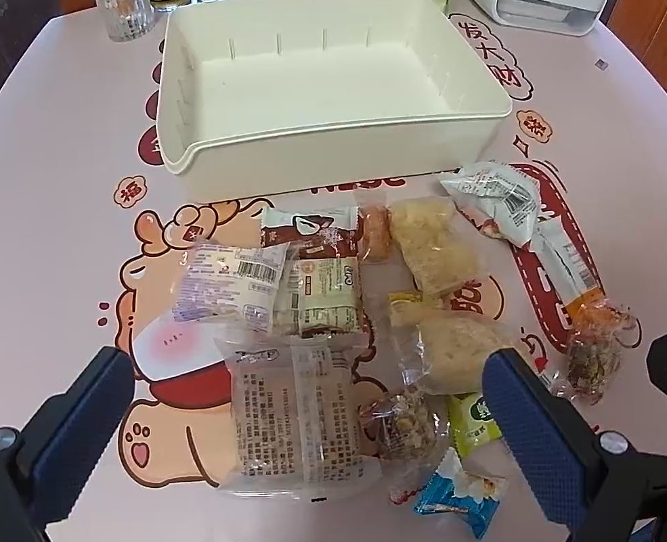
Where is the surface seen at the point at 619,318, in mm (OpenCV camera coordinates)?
(252, 47, 302)

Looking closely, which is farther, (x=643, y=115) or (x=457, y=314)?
(x=643, y=115)

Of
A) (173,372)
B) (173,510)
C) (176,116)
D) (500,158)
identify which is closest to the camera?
(173,510)

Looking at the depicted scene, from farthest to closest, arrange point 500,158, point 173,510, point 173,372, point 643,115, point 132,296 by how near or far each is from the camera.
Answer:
point 643,115 > point 500,158 > point 132,296 > point 173,372 > point 173,510

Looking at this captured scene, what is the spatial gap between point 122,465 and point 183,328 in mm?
123

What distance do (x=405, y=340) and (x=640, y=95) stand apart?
642mm

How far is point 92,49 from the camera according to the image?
48.8 centimetres

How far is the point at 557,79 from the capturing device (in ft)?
1.677

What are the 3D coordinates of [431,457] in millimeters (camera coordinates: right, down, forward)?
(71, 134, 272)

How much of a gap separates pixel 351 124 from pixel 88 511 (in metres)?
0.368

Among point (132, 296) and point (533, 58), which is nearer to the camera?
point (132, 296)

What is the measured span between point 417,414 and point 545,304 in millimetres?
169

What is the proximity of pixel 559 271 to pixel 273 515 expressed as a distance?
1.033ft

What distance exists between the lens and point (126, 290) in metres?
0.325

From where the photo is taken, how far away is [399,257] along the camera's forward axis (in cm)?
35.7

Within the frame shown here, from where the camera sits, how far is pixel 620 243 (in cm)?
38.3

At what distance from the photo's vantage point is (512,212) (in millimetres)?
330

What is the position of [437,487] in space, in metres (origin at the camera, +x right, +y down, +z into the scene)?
(0.071, 0.146, 0.248)

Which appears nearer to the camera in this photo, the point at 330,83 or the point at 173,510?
the point at 173,510

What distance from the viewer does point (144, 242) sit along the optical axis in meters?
0.347

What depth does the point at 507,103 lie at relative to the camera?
340 mm

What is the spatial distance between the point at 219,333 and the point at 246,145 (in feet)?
0.486

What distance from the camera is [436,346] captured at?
275 millimetres
